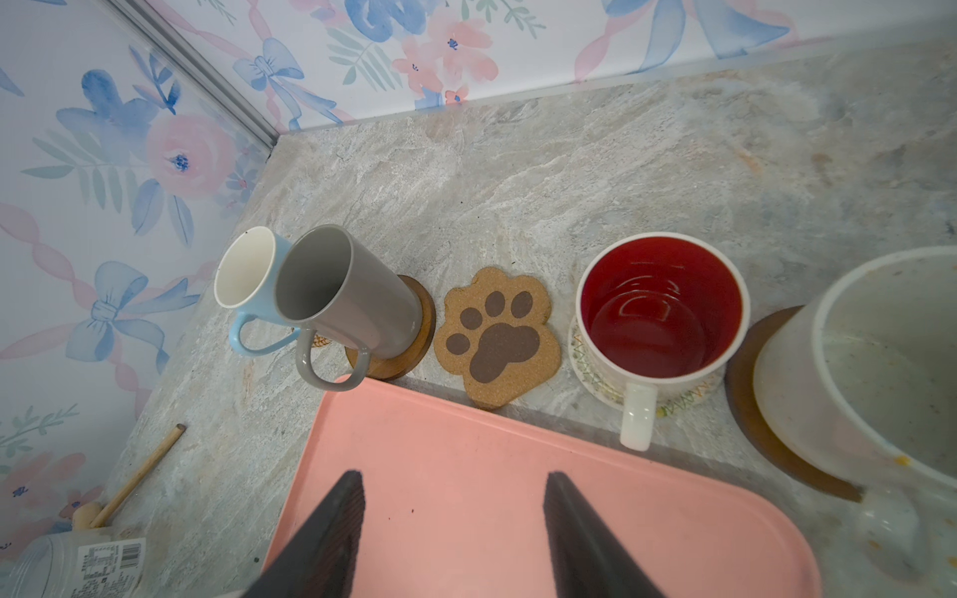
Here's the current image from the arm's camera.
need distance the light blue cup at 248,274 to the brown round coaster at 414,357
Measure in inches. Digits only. 8.0
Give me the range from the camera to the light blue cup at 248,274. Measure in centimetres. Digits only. 36.8
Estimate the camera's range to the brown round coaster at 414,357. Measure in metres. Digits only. 0.331
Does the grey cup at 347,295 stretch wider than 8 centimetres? yes
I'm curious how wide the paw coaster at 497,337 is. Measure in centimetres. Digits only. 11.3
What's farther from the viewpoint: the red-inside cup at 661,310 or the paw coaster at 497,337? paw coaster
